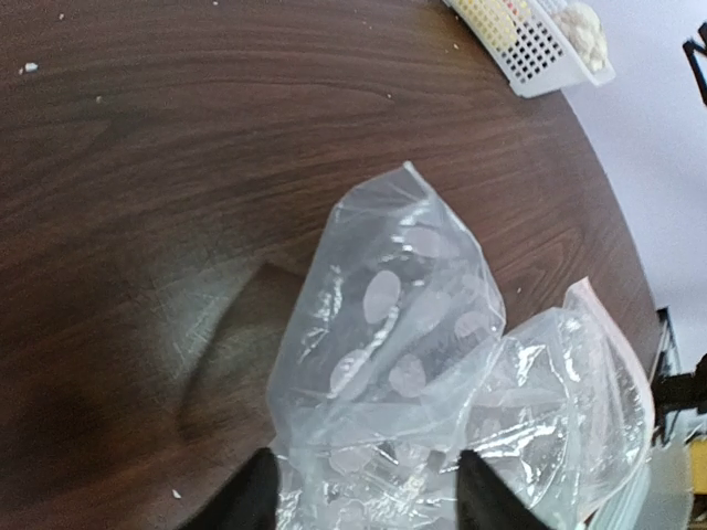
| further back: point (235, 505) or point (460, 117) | point (460, 117) |
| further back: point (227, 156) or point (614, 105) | point (614, 105) |
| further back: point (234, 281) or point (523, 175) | point (523, 175) |
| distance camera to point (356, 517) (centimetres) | 15.3 |
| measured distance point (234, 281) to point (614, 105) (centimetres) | 73.1 |
